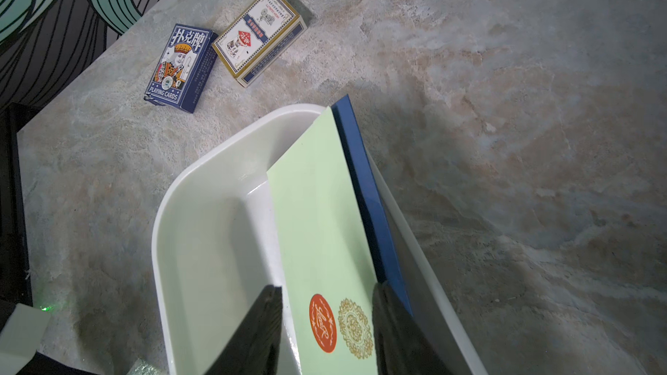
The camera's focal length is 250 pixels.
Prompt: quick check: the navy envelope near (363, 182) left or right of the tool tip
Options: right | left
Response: right

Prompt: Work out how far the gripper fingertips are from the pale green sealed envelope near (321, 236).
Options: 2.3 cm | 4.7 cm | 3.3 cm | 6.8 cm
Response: 4.7 cm

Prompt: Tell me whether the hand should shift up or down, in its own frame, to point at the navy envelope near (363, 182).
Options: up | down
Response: up

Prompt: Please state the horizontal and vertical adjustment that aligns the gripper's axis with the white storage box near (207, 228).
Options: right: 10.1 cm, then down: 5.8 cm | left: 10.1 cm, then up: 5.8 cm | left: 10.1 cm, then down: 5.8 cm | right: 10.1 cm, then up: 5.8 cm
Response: left: 10.1 cm, then down: 5.8 cm

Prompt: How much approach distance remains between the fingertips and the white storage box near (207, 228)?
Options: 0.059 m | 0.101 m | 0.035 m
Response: 0.101 m

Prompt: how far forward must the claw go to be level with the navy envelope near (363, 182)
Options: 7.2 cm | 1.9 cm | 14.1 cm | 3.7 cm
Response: 3.7 cm

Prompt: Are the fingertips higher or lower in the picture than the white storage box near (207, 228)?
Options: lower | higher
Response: lower

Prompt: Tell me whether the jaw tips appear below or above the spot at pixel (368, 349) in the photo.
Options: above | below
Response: above

